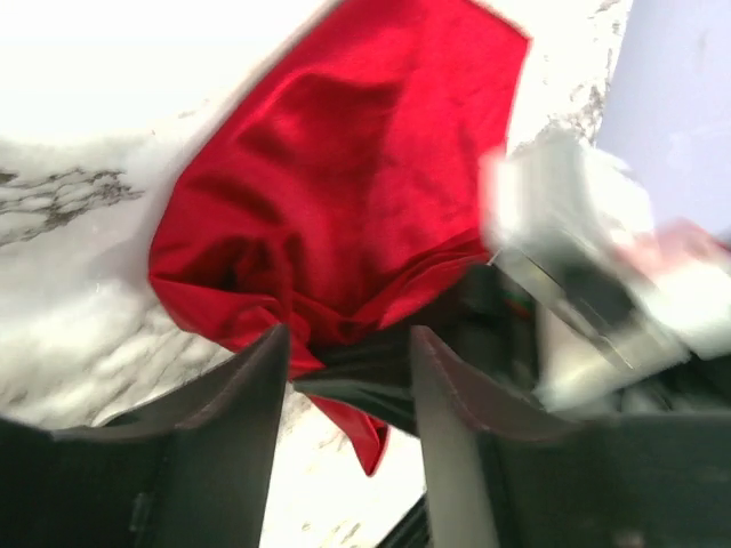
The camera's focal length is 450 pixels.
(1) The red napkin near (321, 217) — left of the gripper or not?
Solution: yes
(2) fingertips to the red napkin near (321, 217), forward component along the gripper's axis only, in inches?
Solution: approx. 3.3 inches
